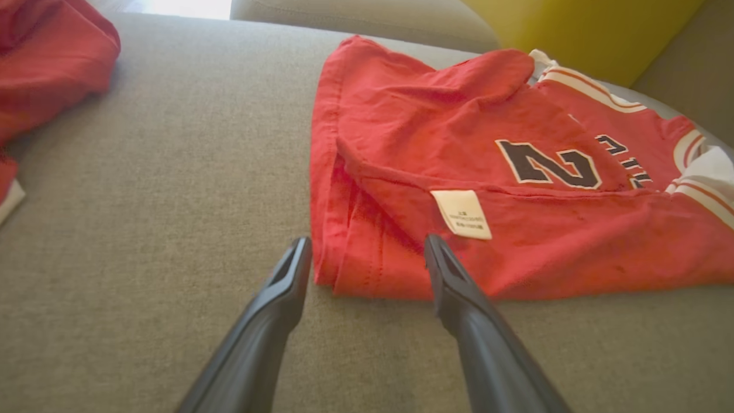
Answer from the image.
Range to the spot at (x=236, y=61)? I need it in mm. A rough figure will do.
228 mm
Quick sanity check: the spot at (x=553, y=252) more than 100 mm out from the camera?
yep
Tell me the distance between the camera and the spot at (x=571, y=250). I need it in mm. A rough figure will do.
147 mm
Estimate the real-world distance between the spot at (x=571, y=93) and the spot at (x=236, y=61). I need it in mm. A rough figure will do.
327 mm
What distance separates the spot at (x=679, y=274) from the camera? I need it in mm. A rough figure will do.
167 mm
